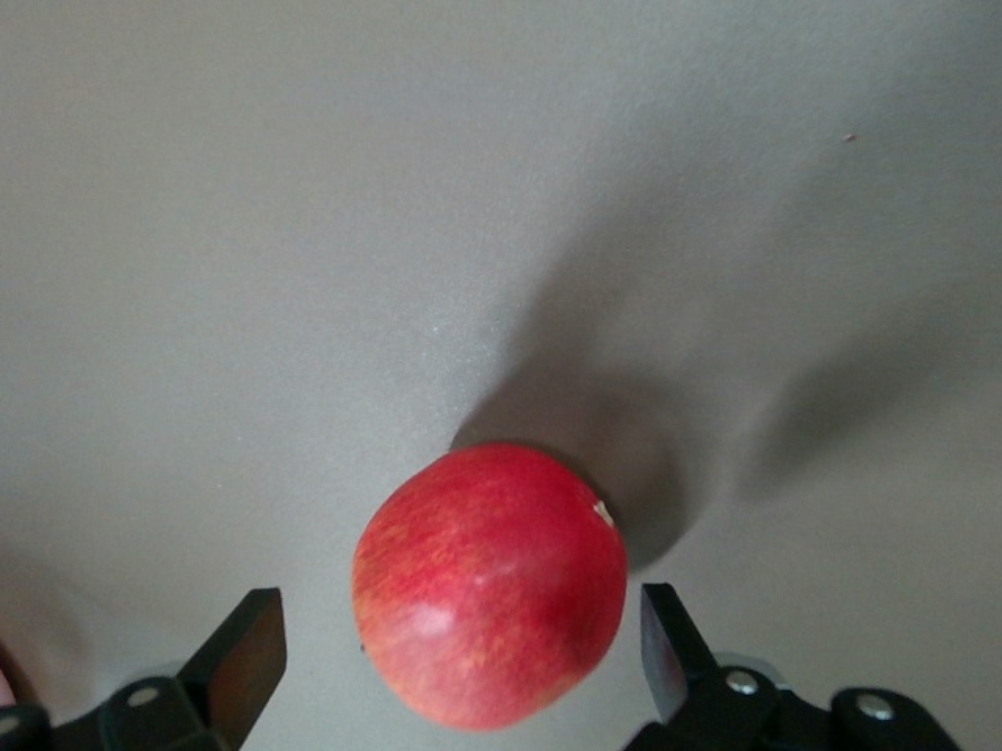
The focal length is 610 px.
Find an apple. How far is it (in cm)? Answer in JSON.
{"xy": [489, 570], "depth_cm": 13.7}
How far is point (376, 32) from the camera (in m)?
0.162
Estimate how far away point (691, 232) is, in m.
0.153
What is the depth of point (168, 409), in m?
0.237
